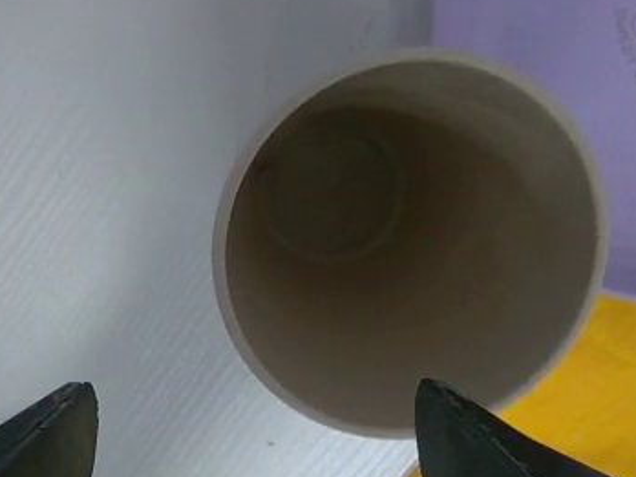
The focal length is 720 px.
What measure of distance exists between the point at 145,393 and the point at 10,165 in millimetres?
106

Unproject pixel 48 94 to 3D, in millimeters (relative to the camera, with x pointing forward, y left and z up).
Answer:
(265, 101, 54)

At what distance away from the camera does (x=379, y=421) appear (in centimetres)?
16.7

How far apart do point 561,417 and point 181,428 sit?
16.3cm

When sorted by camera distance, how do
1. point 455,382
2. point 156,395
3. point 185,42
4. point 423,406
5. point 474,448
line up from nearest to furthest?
point 474,448, point 423,406, point 455,382, point 185,42, point 156,395

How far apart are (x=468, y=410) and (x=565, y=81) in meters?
0.199

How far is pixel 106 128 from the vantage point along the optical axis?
10.64 inches

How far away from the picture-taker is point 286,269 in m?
0.264

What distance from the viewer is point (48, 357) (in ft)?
0.924

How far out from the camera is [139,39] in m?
0.266

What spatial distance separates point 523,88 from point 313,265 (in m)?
0.138

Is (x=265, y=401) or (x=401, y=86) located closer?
(x=401, y=86)

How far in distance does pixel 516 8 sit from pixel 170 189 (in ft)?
0.477

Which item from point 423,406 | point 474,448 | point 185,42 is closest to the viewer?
point 474,448

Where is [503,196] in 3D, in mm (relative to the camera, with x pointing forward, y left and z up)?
(201, -50, 11)

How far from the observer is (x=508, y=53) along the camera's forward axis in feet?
0.929

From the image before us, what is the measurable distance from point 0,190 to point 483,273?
0.183 meters

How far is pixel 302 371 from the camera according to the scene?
0.176 meters

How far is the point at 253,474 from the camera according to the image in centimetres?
30.1

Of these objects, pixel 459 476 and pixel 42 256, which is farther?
pixel 42 256

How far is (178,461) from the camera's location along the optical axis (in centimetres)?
29.6

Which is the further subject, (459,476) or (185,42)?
(185,42)

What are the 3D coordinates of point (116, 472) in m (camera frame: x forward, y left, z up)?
(0.293, 0.087, -0.101)
